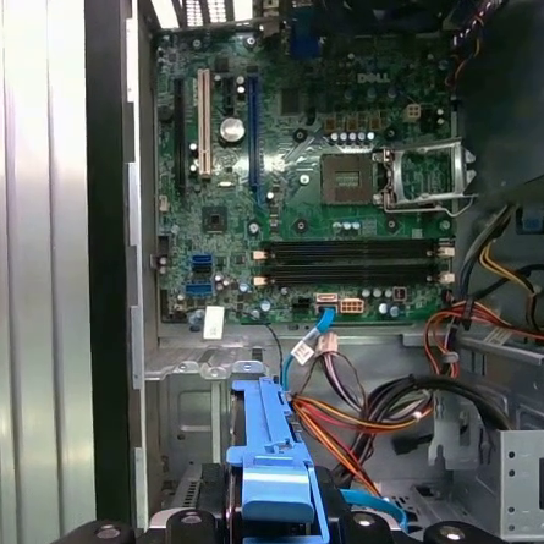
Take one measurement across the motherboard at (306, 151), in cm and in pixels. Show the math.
Physical size ≈ 22.6 cm
Edge pixels: (306, 322), (307, 47)
Size in pixels = sqrt((307 - 306)^2 + (322 - 47)^2) = 275 px
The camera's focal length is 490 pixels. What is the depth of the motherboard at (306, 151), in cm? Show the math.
Distance from the camera = focal length * physical size / size in pixels = 490 * 22.6 / 275 = 40.3 cm
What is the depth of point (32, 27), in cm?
42.5
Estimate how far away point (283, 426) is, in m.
0.172
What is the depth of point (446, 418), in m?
0.360
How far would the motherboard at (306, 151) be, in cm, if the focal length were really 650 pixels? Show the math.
Distance from the camera = focal length * physical size / size in pixels = 650 * 22.6 / 275 = 53.4 cm
